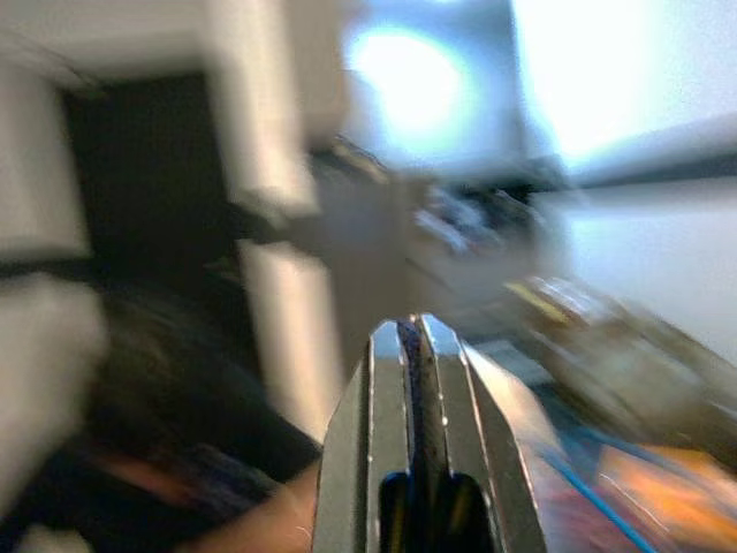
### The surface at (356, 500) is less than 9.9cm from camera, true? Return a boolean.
True

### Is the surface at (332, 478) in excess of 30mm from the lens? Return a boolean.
True

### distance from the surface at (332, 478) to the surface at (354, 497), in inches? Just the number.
0.2

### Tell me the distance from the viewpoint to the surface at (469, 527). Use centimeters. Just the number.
6.3

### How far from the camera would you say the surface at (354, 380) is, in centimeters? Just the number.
8.4

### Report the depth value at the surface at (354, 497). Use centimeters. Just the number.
6.5

